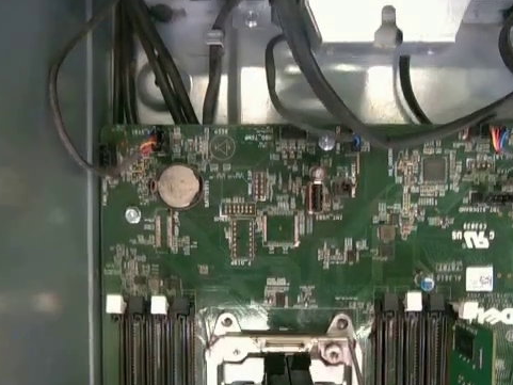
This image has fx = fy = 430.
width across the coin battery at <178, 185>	21 millimeters
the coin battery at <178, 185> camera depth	200 millimeters
